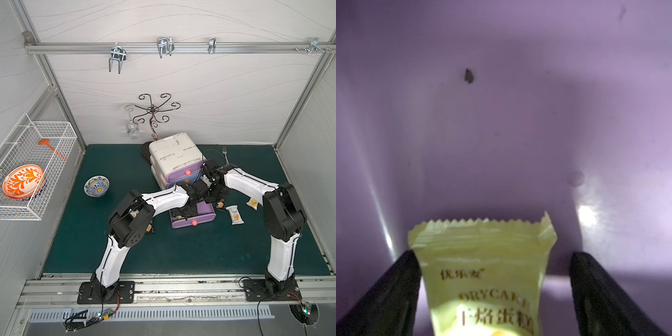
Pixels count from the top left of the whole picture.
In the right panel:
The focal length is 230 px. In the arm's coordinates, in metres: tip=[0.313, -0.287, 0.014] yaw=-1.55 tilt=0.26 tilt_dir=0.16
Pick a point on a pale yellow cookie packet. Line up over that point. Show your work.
Pale yellow cookie packet: at (485, 277)
Going straight down, the gripper lands at: (496, 267)
Offset right in the image ≈ -0.004 m
Offset up in the image ≈ 0.005 m (measured parallel to the ground, though from here the point appears below the landing spot)
Image right, in the arm's axes = (cos(yaw), sin(yaw)) = (cos(-1.55), sin(-1.55)) = (0.021, -1.000)
Image up, in the arm's axes = (-sin(yaw), cos(yaw)) = (1.000, 0.021)
Move = offset right × image right + offset up × image up = -0.004 × (0.021, -1.000) + 0.005 × (1.000, 0.021) = (0.005, 0.004) m
Target = tip + move = (0.313, -0.287) + (0.005, 0.004) = (0.318, -0.283) m
Length of the move = √(0.005² + 0.004²) = 0.006 m
Lined up to begin with (within 0.02 m)? 0.006 < 0.02, so yes
